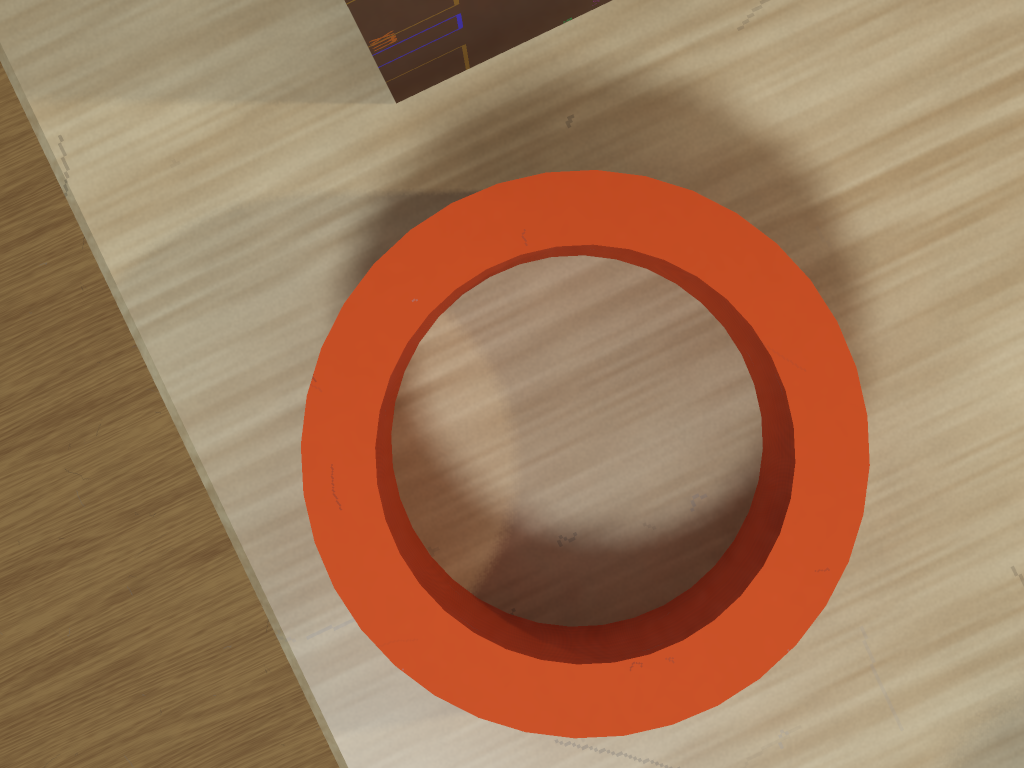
Question: Along the viewing direction, how far away is the surface at column 331, row 586? Tell me briefly.
Answer: 41.5 centimetres from the camera.

Question: Checking: how far is the surface at column 499, row 29 from my camera right now? Tell me briefly.
Answer: Depth: 37.9 centimetres.

Question: Which is further into the scene, the surface at column 163, row 416 or the surface at column 628, row 687? Tell me briefly.
Answer: the surface at column 163, row 416

Question: What distance is the surface at column 276, row 85 from the camera at? Tell me briefly.
Answer: Looks like 41.2 centimetres.

Question: How far does the camera sit from the surface at column 153, row 595? Tell me briefly.
Answer: I'd say 119.2 centimetres.

